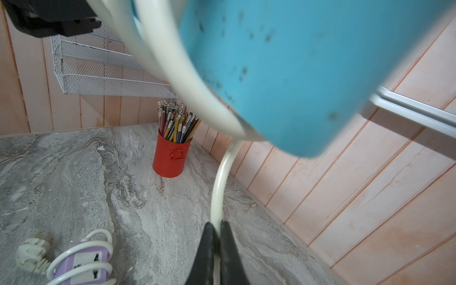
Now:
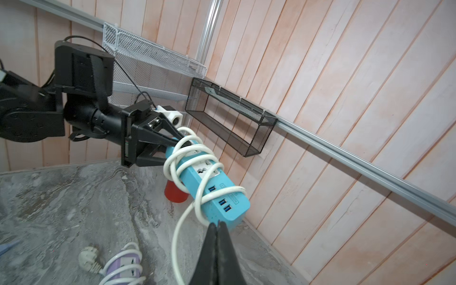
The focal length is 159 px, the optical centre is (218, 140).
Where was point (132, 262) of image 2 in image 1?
[96, 259]
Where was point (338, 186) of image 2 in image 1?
[380, 150]
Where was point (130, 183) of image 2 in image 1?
[107, 155]
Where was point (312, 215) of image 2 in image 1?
[339, 188]
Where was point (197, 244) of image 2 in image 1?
[193, 227]
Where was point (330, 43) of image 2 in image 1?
out of view
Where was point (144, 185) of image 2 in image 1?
[126, 157]
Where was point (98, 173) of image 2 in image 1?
[66, 143]
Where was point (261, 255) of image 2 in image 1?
[273, 237]
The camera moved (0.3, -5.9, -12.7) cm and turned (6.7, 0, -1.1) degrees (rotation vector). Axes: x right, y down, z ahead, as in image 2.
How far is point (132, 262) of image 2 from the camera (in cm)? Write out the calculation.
Same point in image 1: (96, 259)
Lens distortion: small, but non-square pixels can throw off triangulation
Depth: about 34.2 cm
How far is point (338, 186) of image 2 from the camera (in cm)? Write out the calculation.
Same point in image 1: (380, 150)
Lens distortion: small
Corrected for the turn = (380, 150) rotated by (-6.7, 0, 1.1) degrees = (382, 172)
Shift in x = 382 - 338 = 44 px
Pixels from centre = 382 - 218 = 164 px
Depth = (focal length * move right - pixels from centre * move ahead) / shift = (159 * 0.3 - 164 * (-12.7)) / 44 = (47.7 - (-2082.8)) / 44 = 2130.5 / 44 = 48.4 cm
